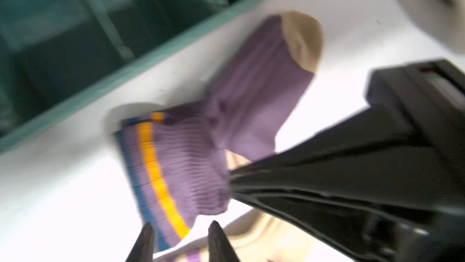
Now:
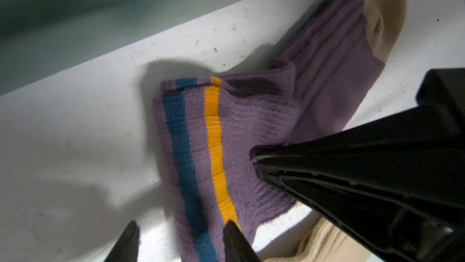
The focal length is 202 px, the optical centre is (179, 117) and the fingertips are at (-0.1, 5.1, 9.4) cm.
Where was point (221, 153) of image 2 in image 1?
[158, 165]
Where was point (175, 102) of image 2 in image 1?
[124, 133]
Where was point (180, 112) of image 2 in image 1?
[129, 140]
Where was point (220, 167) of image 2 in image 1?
[158, 174]
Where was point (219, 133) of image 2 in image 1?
[153, 152]
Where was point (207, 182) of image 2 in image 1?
[148, 185]
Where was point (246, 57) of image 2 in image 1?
[186, 90]
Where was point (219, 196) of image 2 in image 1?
[159, 194]
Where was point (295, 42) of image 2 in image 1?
[222, 74]
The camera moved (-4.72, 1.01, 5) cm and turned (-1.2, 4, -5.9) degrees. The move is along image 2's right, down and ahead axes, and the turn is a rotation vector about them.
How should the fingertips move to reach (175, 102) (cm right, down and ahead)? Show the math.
In image 1: (124, 133)
Lens distortion: small
Without the rotation = (124, 133) rotated by (1.2, -4, 5.9) degrees = (107, 122)
Disparity in x = 107 - 175 = -68 px
Pixels from centre = 107 - 179 = -72 px
Depth = (focal length * move right - pixels from centre * move ahead) / disparity = (202 * (-4.72) - (-72) * 5) / (-68) = (-953.44 - (-360)) / (-68) = -593.44 / (-68) = 8.7 cm
Right of the camera = (x - centre x) * depth / focal length = (175 - 179) * 8.7 / 202 = -0.2 cm
Down from the camera = (y - centre y) * depth / focal length = (102 - 117) * 8.7 / 202 = -0.6 cm
Offset = (right, down, depth) - fingertips = (-0.2, -0.6, 8.7) - (-0.1, 5.1, 9.4) = (-0.1, -5.7, -0.7) cm
Between the fingers? no
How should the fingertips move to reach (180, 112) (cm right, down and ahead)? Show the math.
In image 1: (129, 140)
Lens distortion: small
Without the rotation = (129, 140) rotated by (1.2, -4, 5.9) degrees = (112, 130)
Disparity in x = 112 - 180 = -68 px
Pixels from centre = 112 - 179 = -67 px
Depth = (focal length * move right - pixels from centre * move ahead) / disparity = (202 * (-4.72) - (-67) * 5) / (-68) = (-953.44 - (-335)) / (-68) = -618.44 / (-68) = 9.1 cm
Right of the camera = (x - centre x) * depth / focal length = (180 - 179) * 9.1 / 202 = 0.0 cm
Down from the camera = (y - centre y) * depth / focal length = (112 - 117) * 9.1 / 202 = -0.2 cm
Offset = (right, down, depth) - fingertips = (0.0, -0.2, 9.1) - (-0.1, 5.1, 9.4) = (0.1, -5.3, -0.3) cm
Between the fingers? no
